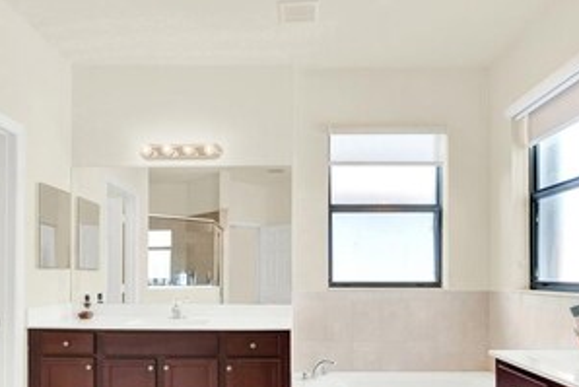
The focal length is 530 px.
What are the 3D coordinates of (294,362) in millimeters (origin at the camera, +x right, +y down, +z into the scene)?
(30, 1105, 3322)

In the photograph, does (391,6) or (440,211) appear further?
(440,211)

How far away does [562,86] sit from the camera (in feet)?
9.17

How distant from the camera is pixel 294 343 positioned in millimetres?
3346

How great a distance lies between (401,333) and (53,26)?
2.84 metres

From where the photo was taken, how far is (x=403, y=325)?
3.45 meters

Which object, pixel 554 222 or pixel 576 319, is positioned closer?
pixel 576 319

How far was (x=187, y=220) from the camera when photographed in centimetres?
377

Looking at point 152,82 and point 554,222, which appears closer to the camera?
point 554,222

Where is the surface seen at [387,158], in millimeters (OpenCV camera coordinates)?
(670, -215, 3745)

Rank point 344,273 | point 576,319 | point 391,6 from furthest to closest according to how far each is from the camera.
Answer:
point 344,273 > point 391,6 > point 576,319

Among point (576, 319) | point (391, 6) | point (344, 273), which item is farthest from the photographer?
point (344, 273)

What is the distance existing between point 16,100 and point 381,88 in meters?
2.26

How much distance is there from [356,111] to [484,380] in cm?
192

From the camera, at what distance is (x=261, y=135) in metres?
3.79

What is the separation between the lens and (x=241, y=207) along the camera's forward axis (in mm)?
3773

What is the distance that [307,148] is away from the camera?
3.66 meters

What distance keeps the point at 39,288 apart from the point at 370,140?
2.36m

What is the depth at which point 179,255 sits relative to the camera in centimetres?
373

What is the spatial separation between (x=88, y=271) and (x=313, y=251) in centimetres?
159

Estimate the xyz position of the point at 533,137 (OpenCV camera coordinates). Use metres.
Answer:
(1.39, -0.30, 3.16)

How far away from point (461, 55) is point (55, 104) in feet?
8.63

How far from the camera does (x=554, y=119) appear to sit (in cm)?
290
